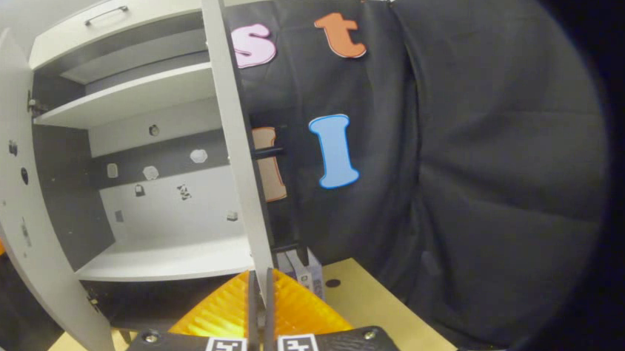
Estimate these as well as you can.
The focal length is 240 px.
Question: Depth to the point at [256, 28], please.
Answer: 642 mm.

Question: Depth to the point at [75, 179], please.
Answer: 390 mm.

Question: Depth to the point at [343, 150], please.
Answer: 727 mm.

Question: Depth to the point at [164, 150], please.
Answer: 544 mm.

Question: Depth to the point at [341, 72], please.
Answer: 705 mm.

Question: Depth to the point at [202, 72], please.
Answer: 342 mm.

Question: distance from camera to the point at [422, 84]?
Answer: 679 mm.

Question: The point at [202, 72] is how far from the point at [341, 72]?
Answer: 492 mm.

